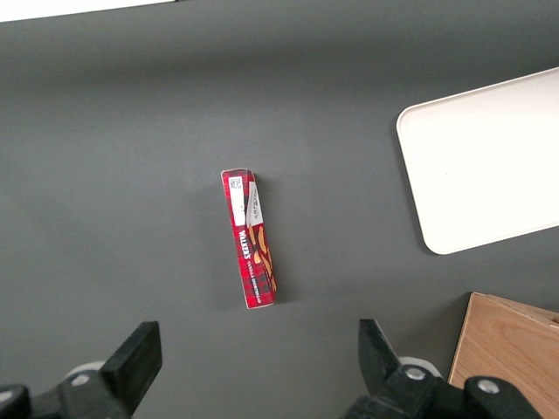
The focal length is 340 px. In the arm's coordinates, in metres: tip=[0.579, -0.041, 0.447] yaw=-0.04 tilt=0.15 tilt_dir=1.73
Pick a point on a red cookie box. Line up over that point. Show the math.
Red cookie box: at (248, 239)
Where the gripper would land: (281, 237)
Error right in the picture ≈ -0.046 m
Error up in the picture ≈ 0.007 m
Picture right, in the arm's axes = (cos(yaw), sin(yaw)) = (cos(-0.04), sin(-0.04)) = (0.999, -0.040)
Picture up, in the arm's axes = (-sin(yaw), cos(yaw)) = (0.040, 0.999)
Move = error right × picture right + error up × picture up = -0.046 × (0.999, -0.040) + 0.007 × (0.040, 0.999) = (-0.046, 0.009) m
New position = tip + move = (0.579, -0.041) + (-0.046, 0.009) = (0.533, -0.032) m
Length of the move = √((-0.046)² + 0.009²) = 0.047 m
Lined up to begin with (within 0.02 m)? 0.047 ≥ 0.02, so no
